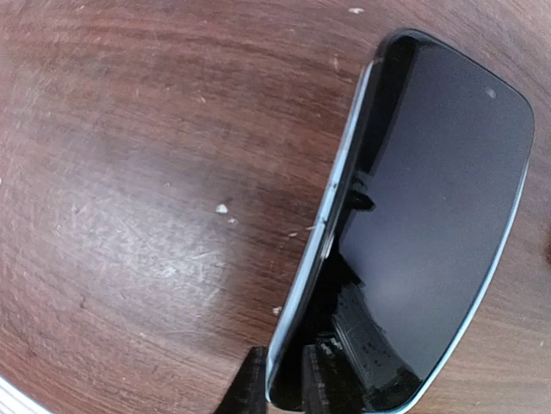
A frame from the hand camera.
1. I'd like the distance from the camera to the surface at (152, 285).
Approximately 10.7cm
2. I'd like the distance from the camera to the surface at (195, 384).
Approximately 11.5cm
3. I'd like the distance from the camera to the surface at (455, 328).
Approximately 10.1cm
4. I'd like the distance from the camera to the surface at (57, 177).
Approximately 9.9cm
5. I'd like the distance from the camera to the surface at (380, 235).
Approximately 9.7cm
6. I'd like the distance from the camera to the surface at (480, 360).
Approximately 11.7cm
